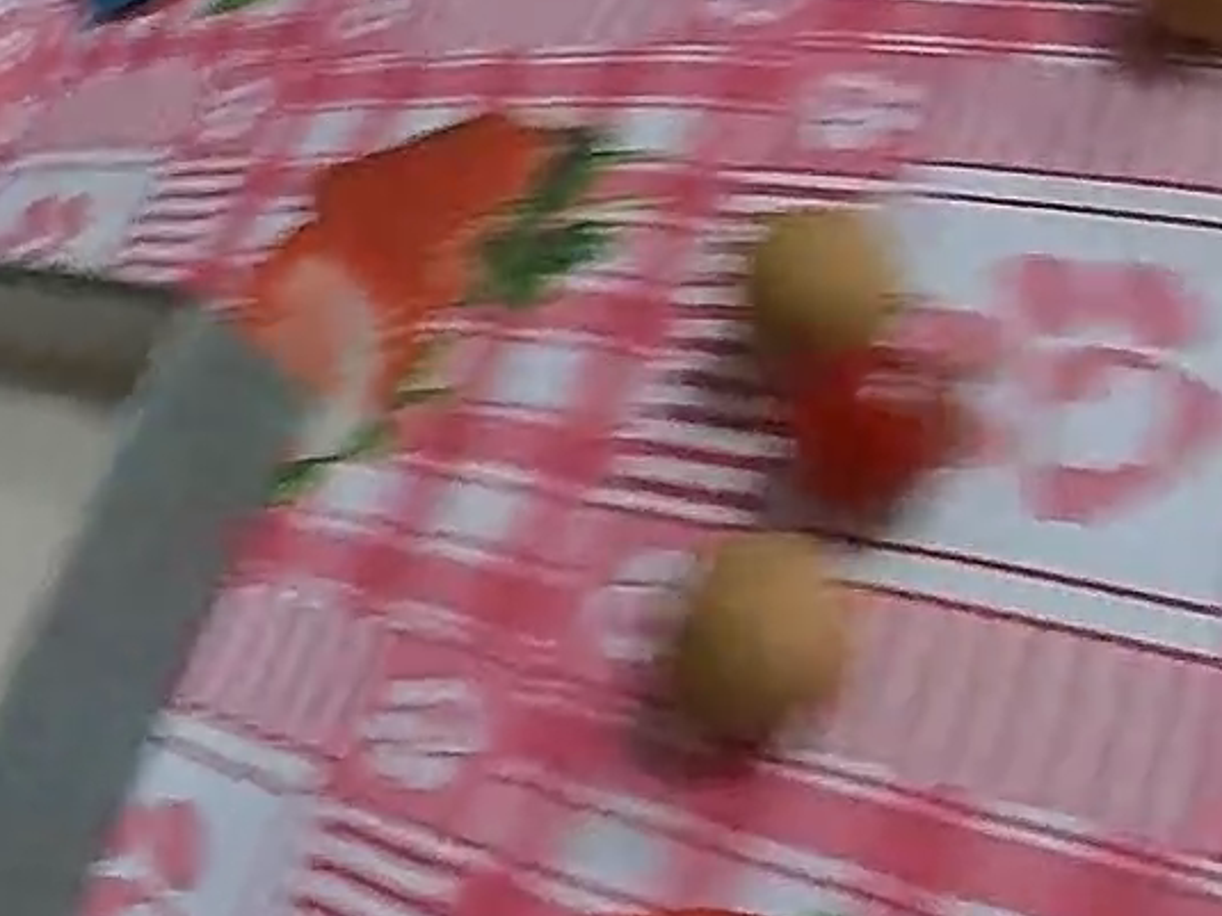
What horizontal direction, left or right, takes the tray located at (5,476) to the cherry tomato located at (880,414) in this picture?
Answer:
Right
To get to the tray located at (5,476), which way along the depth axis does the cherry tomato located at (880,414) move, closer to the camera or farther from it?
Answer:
Farther
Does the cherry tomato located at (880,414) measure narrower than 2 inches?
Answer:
Yes
